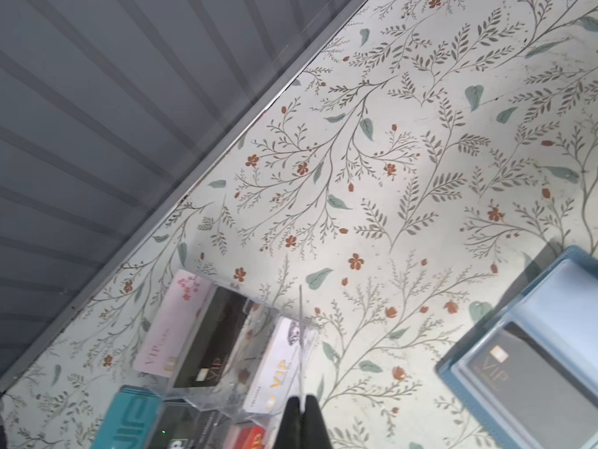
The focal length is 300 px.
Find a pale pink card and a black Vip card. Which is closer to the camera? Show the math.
Pale pink card: at (186, 295), depth ≈ 26.3 cm
Black Vip card: at (551, 403), depth ≈ 23.7 cm
Compare the depths: 23.7 < 26.3
Closer: black Vip card
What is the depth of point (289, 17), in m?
0.409
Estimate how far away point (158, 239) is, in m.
0.422
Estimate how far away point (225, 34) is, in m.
0.367
